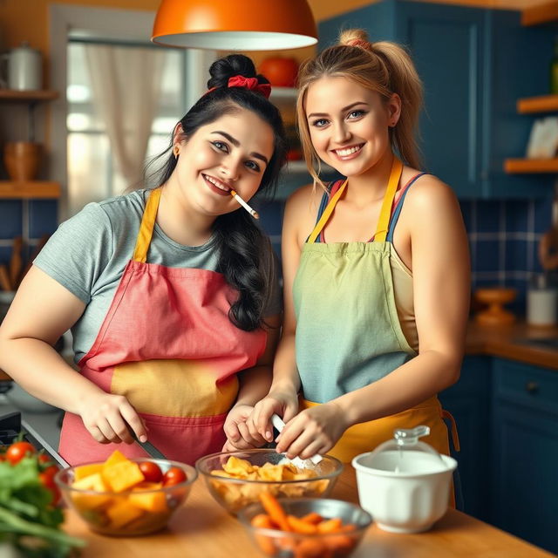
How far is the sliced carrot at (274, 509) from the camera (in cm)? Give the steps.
Endpoints: (264, 491), (287, 531)
Physical size: about 5.9 cm
Apparent size = sqrt((287 - 264)^2 + (531 - 491)^2) = 46 px
Focal length: about 890 px
Depth = focal length * physical size / apparent size = 890 * 5.9 / 46 = 114.2 cm
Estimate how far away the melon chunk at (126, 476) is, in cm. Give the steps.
Endpoints: (105, 482), (140, 470)
Physical size: about 5.0 cm
Apparent size = sqrt((140 - 105)^2 + (482 - 470)^2) = 37 px
Depth = focal length * physical size / apparent size = 890 * 5.0 / 37 = 120.3 cm
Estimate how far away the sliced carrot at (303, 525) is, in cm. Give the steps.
Endpoints: (287, 523), (316, 528)
Physical size: about 3.6 cm
Apparent size = sqrt((316 - 287)^2 + (528 - 523)^2) = 29 px
Depth = focal length * physical size / apparent size = 890 * 3.6 / 29 = 110.5 cm
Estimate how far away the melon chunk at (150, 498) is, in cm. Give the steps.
Endpoints: (128, 499), (166, 499)
Physical size: about 5.0 cm
Apparent size = 166 - 128 = 38 px
Depth = focal length * physical size / apparent size = 890 * 5.0 / 38 = 117.1 cm
